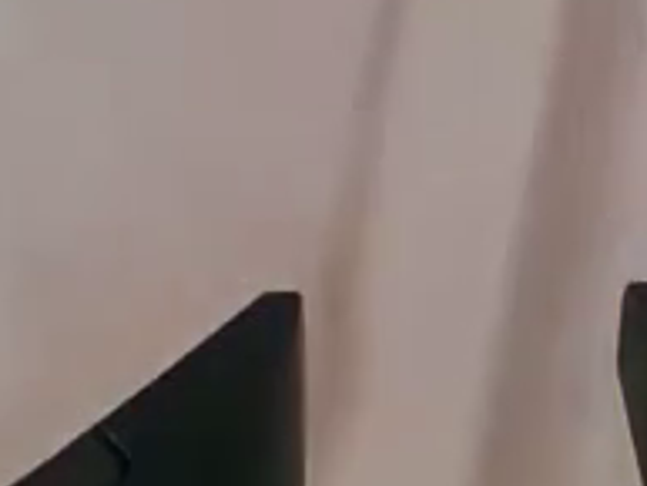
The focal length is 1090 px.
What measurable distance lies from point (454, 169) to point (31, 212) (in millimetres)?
111

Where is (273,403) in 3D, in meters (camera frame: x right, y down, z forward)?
(-0.004, 0.012, 0.086)

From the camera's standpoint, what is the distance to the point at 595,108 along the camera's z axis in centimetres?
29.7

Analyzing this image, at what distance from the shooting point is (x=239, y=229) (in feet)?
0.939

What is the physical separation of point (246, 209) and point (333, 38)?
0.051 m

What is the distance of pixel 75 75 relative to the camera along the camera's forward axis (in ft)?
0.920

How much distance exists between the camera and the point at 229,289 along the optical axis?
0.286 m

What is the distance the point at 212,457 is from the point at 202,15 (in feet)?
0.742

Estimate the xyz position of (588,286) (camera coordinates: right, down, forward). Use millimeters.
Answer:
(73, 11, 298)

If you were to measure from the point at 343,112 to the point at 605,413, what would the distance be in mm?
109

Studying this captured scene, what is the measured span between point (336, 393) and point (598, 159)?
0.314 ft

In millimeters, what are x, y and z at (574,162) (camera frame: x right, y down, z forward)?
(69, -23, 297)

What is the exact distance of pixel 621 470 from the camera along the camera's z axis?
0.300 metres

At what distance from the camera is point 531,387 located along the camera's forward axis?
29.7 cm

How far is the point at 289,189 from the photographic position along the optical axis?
28.8 cm

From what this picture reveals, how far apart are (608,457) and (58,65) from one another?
0.592 ft

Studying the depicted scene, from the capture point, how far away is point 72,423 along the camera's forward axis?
0.926 ft

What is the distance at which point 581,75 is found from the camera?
0.974ft
